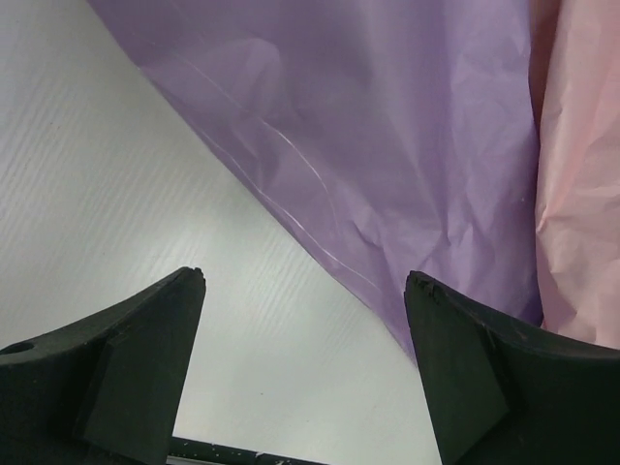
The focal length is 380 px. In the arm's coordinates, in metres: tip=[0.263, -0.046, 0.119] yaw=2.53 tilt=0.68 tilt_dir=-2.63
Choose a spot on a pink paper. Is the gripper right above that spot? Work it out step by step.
Pink paper: pixel (577, 208)
Where the gripper would land: (248, 220)
Gap right in the image ≈ 0.220 m
Gap up in the image ≈ 0.005 m
Image right, in the arm's axes = (cos(yaw), sin(yaw)) = (cos(2.53), sin(2.53)) = (-0.819, 0.574)
Image up, in the arm's axes = (-sin(yaw), cos(yaw)) = (-0.574, -0.819)
Move = gap right · image right + gap up · image up = 0.220 · (-0.819, 0.574) + 0.005 · (-0.574, -0.819) = (-0.183, 0.122) m
New position = tip + move = (0.263, -0.046) + (-0.183, 0.122) = (0.080, 0.076) m
Distance to move = √((-0.183)² + 0.122²) = 0.220 m
Lined up (within 0.02 m)? 0.220 ≥ 0.02, so no
